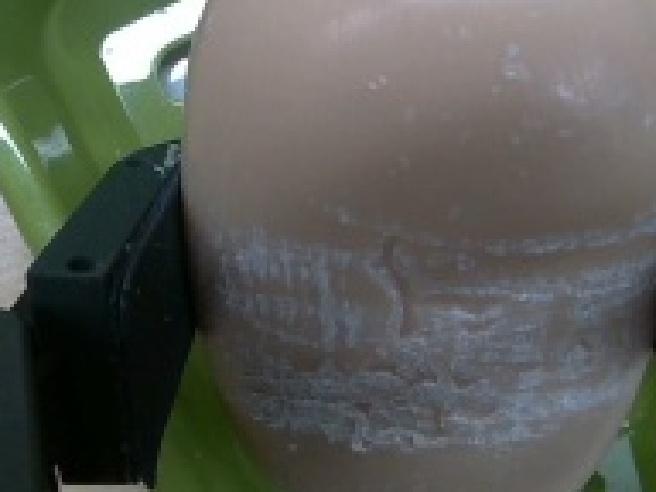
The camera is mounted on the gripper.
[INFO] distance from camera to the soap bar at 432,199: 6.5 centimeters
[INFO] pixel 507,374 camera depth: 7.4 centimeters
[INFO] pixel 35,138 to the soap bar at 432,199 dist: 6.6 centimeters
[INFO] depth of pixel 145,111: 12.4 centimeters
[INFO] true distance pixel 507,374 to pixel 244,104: 3.6 centimeters
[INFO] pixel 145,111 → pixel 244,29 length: 6.1 centimeters
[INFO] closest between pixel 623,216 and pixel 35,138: Pixel 623,216
